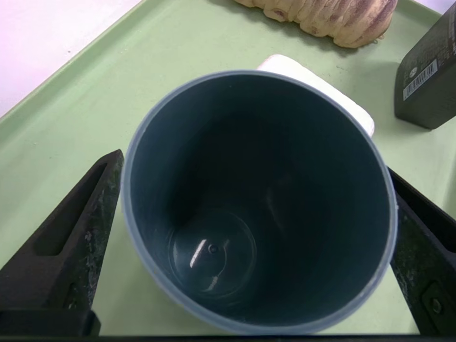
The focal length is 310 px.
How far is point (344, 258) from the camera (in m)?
0.089
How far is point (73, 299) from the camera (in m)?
0.074
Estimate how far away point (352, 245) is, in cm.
8.9
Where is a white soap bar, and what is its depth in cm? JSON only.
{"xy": [279, 64], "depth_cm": 19.8}
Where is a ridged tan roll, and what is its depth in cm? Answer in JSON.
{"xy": [353, 20], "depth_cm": 23.0}
